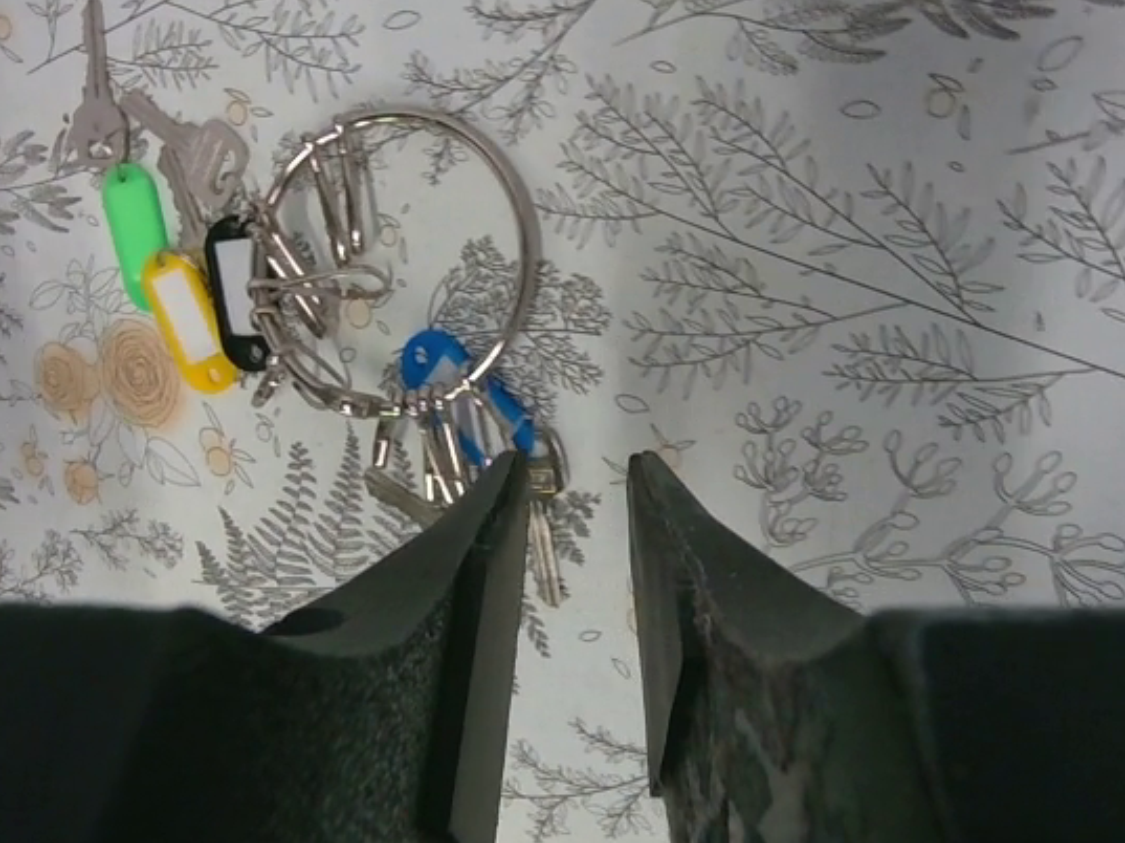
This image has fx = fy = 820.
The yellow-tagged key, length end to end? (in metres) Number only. 0.048
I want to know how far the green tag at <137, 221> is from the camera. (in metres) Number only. 0.267
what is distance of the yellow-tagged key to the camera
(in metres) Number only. 0.262
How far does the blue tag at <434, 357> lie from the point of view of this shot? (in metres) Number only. 0.234
